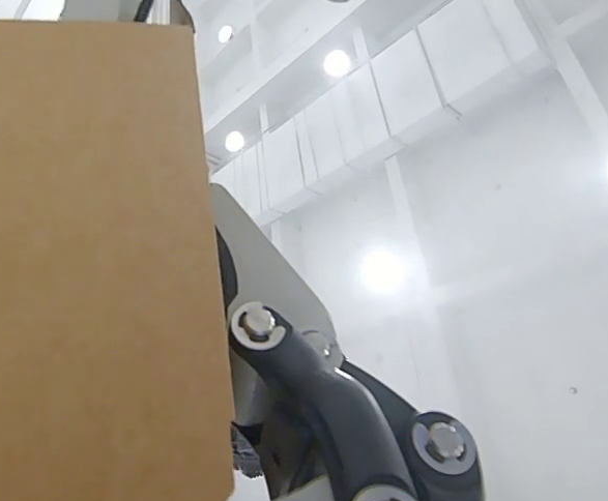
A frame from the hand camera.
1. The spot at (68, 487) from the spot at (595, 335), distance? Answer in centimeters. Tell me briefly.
The 3D distance between the spot at (68, 487) and the spot at (595, 335) comes to 417 cm.
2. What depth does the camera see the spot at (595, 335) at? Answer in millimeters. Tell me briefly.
The estimated depth of the spot at (595, 335) from the camera is 3718 mm.
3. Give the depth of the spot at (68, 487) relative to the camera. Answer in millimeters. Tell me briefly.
The camera sees the spot at (68, 487) at a depth of 53 mm.
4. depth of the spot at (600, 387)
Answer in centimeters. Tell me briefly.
Relative to the camera, the spot at (600, 387) sits at a depth of 361 cm.
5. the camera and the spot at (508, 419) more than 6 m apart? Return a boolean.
false
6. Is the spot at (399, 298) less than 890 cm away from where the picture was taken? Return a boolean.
true
